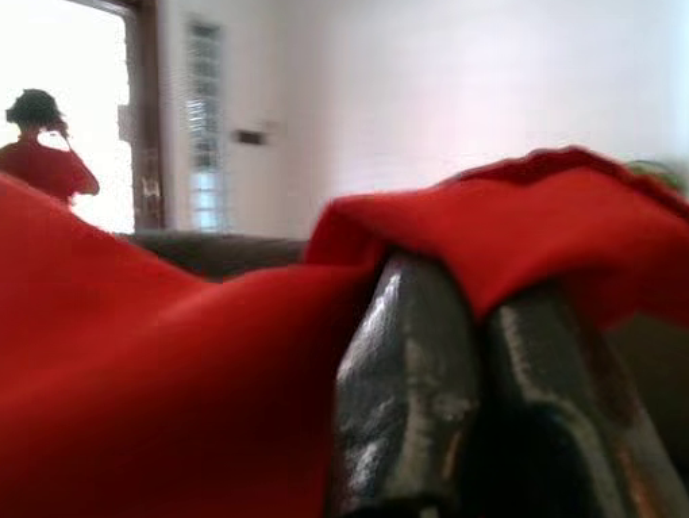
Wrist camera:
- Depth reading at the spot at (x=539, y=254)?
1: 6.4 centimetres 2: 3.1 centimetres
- 1
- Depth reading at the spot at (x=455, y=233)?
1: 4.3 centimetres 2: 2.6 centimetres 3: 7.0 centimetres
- 3
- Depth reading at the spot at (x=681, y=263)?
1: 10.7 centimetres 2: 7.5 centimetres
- 2
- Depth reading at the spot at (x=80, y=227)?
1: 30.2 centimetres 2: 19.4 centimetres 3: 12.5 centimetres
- 3
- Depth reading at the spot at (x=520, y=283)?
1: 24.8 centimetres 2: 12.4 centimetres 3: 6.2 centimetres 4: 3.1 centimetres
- 3
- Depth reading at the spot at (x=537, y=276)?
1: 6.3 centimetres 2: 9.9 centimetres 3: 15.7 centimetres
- 1
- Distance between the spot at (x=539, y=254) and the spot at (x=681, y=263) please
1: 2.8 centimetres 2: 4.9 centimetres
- 1
